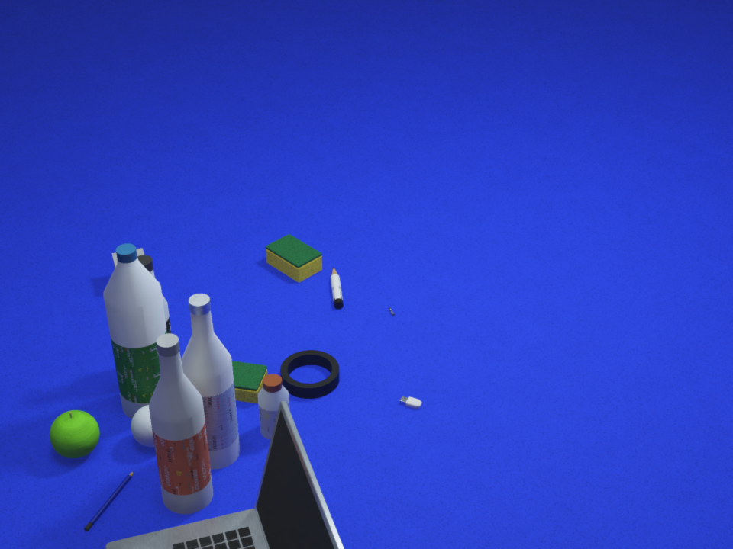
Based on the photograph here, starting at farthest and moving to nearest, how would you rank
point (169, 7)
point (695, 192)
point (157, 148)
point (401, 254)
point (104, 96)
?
point (169, 7) → point (104, 96) → point (157, 148) → point (695, 192) → point (401, 254)

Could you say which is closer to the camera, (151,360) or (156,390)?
(156,390)

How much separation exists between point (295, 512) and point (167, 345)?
28.3cm

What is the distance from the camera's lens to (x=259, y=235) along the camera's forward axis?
90.90 inches

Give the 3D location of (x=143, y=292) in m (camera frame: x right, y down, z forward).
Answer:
(-0.338, 0.027, 1.733)

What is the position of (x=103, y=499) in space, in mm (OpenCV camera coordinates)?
(-397, 339, 1725)

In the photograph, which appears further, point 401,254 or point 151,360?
point 401,254

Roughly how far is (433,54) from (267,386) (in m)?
1.485

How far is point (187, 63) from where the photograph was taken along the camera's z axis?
9.742ft

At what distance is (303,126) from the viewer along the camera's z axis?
8.812ft

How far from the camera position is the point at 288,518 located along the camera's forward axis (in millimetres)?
1548

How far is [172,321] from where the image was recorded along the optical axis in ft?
6.826

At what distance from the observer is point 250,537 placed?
1645 mm

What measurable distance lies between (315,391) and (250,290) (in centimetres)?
33.3

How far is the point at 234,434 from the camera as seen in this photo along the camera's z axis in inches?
69.31

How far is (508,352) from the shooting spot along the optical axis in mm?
2005

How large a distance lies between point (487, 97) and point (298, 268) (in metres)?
0.884

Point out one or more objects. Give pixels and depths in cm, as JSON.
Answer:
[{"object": "USB stick", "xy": [411, 402], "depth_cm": 188.7}, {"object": "sponge", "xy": [294, 258], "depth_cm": 217.3}]
